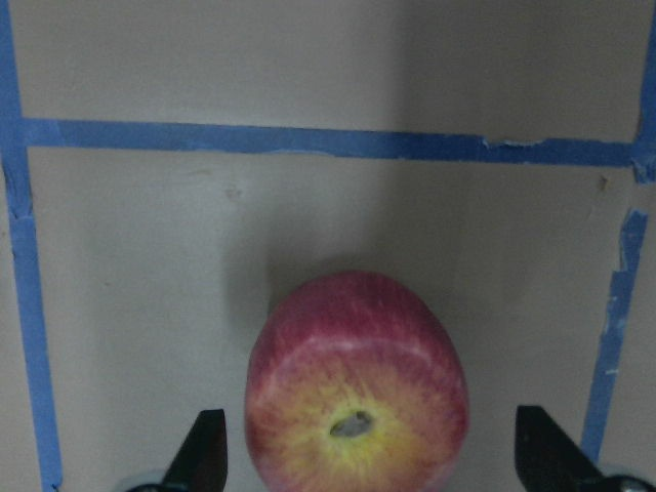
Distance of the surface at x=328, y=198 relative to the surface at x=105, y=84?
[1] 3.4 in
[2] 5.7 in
1
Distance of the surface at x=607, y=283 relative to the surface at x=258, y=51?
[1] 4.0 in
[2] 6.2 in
2
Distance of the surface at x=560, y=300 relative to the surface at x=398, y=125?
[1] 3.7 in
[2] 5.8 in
1
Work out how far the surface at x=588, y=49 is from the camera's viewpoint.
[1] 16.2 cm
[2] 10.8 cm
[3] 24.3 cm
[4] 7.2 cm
1
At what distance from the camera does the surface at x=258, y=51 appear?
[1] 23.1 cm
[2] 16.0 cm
2
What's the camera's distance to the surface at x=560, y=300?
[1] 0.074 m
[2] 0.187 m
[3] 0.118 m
2
